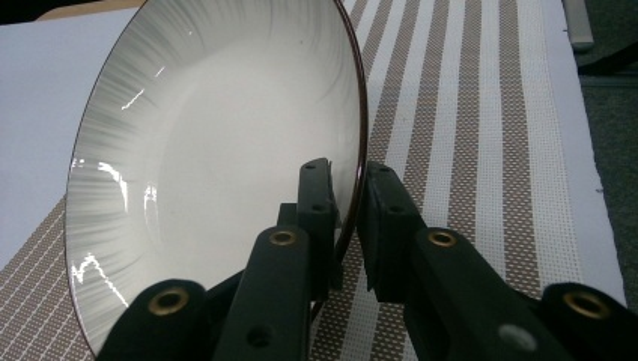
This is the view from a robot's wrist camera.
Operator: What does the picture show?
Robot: A black robotic gripper holds a pale, dark-rimmed plate by its edge over a striped placemat on a white table.
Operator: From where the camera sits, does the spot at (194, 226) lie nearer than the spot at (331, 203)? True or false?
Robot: False.
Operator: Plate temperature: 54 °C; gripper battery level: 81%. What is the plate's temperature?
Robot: 54 °C
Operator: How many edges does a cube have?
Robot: 12 edges
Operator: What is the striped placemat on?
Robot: The striped placemat is on the white table.
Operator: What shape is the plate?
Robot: Round
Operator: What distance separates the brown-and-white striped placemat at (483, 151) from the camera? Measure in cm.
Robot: Looks like 16.1 centimeters.
